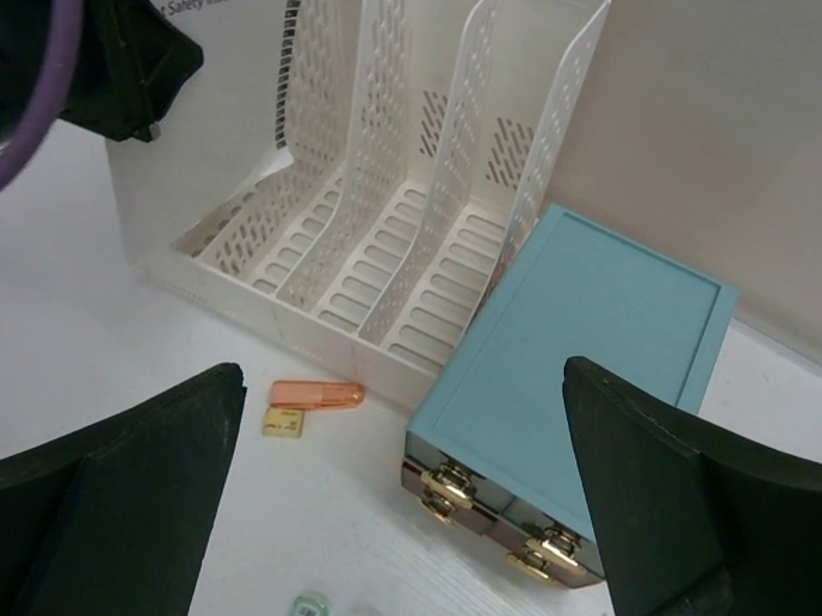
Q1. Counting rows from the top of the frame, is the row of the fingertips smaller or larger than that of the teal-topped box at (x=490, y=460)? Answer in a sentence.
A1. The row number is smaller for the fingertips.

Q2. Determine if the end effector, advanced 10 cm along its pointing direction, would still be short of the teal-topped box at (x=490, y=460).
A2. nope

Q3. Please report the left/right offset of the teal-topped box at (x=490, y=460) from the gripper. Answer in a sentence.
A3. The lateral shift required before the jaws line up with the teal-topped box at (x=490, y=460) is 0.048 m to the right.

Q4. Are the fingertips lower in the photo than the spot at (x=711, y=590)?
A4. Nope.

